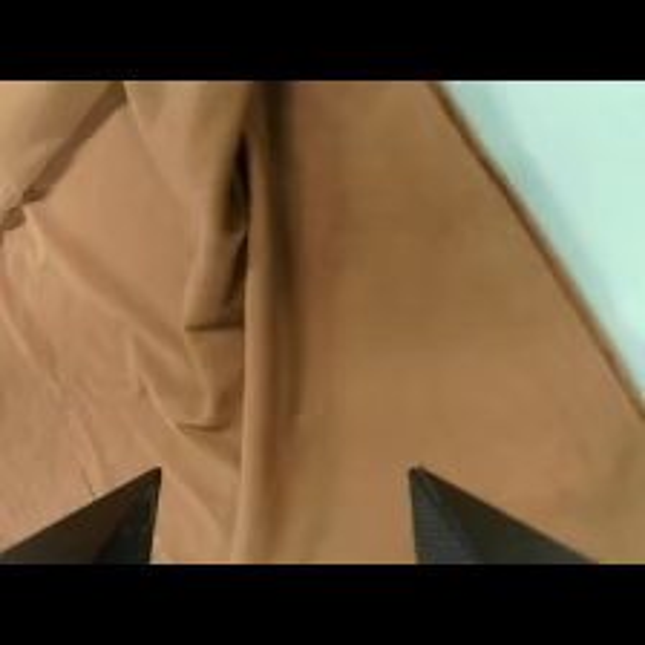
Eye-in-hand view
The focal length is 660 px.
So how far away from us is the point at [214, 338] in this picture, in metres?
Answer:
0.315 metres
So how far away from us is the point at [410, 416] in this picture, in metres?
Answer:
0.259 metres
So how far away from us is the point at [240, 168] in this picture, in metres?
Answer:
0.273 metres
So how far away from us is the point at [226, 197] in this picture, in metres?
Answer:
0.276 metres
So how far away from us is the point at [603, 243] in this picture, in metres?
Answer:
0.198 metres
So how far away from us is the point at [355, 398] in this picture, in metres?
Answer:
0.273 metres
